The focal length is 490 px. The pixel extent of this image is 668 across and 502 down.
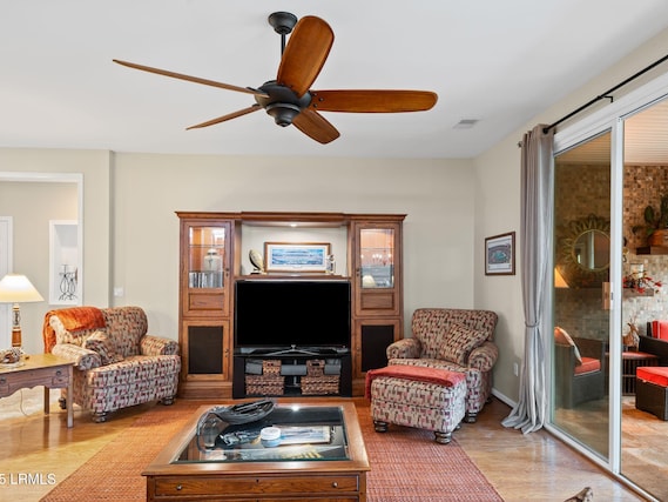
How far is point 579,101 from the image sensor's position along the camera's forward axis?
3.69 meters

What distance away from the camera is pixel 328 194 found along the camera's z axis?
590cm

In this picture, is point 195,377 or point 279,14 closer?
point 279,14

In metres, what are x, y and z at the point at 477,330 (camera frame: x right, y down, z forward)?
(1.44, 0.80, 4.96)

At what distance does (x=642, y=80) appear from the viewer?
9.73 feet

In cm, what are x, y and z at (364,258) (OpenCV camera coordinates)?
(34, 8, 554)

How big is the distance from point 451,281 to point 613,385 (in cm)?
276

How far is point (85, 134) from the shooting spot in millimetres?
4967

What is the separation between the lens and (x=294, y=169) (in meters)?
5.88

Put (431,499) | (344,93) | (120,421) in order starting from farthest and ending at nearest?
(120,421) > (431,499) > (344,93)

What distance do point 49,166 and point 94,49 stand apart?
2.98 m

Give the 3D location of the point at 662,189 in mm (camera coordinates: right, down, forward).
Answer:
(2717, -504, 4063)

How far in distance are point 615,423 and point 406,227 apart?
10.5 ft

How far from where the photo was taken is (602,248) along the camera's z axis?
3496 mm

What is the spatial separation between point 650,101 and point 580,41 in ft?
1.81

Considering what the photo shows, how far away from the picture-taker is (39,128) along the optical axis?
15.6ft

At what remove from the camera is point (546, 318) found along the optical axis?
4114 millimetres

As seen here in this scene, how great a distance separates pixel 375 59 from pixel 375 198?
2801 millimetres

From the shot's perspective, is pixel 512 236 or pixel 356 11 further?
pixel 512 236

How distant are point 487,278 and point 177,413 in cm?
353

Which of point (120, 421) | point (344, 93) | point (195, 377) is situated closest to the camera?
point (344, 93)

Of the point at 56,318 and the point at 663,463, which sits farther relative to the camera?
the point at 56,318

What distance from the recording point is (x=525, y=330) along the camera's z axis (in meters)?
4.20
